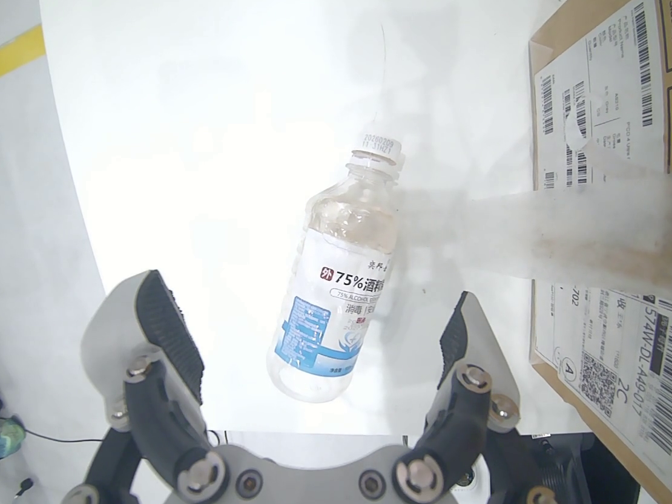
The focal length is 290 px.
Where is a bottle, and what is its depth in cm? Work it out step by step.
Pixel: (341, 267)
Endpoints: (305, 401), (375, 135)
Size in pixels = √((375 - 305)² + (401 - 135)²) = 275 px
Real size ≈ 17.3 cm
Distance from the camera = focal length · real size / size in pixels = 290 · 17.3 / 275 = 18.2 cm
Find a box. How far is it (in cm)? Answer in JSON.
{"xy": [616, 101], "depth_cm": 11.2}
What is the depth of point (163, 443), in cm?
6.5
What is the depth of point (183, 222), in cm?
24.7
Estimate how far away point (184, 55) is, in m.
0.21
